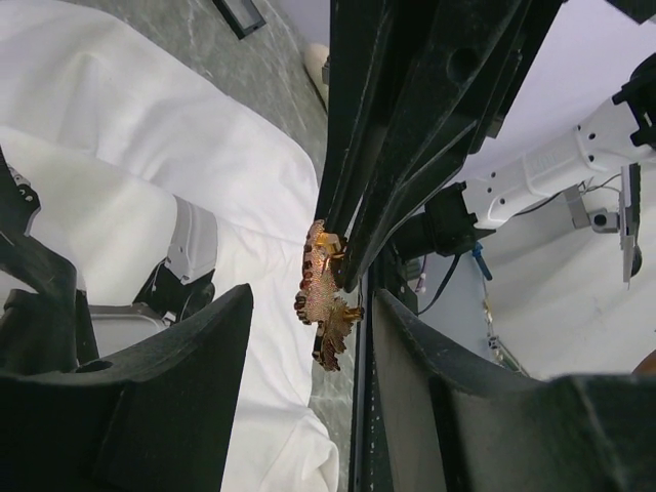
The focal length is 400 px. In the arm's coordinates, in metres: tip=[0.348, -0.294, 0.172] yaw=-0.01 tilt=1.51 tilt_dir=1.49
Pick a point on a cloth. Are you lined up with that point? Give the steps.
Cloth: at (89, 89)
Going straight down, the gripper lands at: (310, 296)
Gap right in the picture: about -0.077 m
Gap up in the picture: about 0.172 m
Picture right, in the arm's axes = (cos(yaw), sin(yaw)) = (cos(-0.01), sin(-0.01)) = (1.000, -0.010)
Picture up, in the arm's axes = (-sin(yaw), cos(yaw)) = (0.010, 1.000)
Move = gap right * picture right + gap up * picture up = -0.077 * (1.000, -0.010) + 0.172 * (0.010, 1.000) = (-0.075, 0.173) m
Target = tip + move = (0.348, -0.294) + (-0.075, 0.173) = (0.273, -0.121) m
Length of the move = sqrt((-0.075)^2 + 0.173^2) = 0.189 m
Lined up (within 0.02 m)? 0.189 >= 0.02, so no
